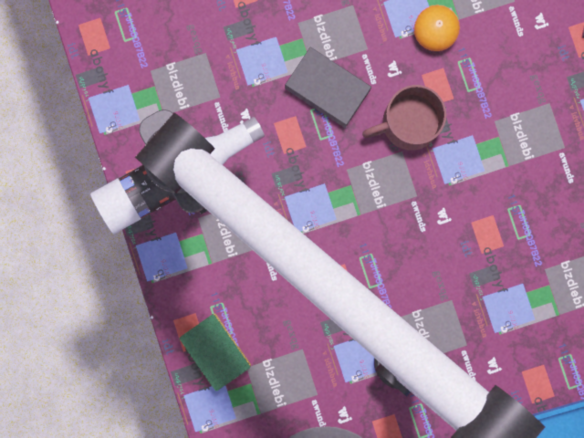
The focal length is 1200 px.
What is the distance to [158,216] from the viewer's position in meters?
1.78

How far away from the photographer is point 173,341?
1.77 metres

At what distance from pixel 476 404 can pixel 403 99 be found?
0.80m

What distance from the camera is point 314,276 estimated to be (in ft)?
3.76

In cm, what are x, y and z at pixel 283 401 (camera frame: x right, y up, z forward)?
(-1.3, -26.8, 176.2)

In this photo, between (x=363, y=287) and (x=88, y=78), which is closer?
(x=363, y=287)

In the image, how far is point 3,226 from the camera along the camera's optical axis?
2.47 metres

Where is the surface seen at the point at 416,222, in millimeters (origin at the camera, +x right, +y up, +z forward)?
(184, -5, 1777)

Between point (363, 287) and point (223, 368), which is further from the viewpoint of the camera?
point (223, 368)

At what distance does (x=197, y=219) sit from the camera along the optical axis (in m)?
1.78

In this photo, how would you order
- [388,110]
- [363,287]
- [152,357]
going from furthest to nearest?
1. [152,357]
2. [388,110]
3. [363,287]

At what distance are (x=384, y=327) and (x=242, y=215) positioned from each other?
7.37 inches

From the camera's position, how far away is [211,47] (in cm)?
179.2

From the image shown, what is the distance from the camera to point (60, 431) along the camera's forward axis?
8.038ft

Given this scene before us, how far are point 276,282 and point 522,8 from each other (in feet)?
1.80

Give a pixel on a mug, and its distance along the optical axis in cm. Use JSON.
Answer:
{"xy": [411, 118], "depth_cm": 178.2}

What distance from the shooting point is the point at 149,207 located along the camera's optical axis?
1.53 metres

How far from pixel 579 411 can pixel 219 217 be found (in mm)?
791

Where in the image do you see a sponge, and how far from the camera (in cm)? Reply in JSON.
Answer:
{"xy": [215, 351], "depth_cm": 172.8}
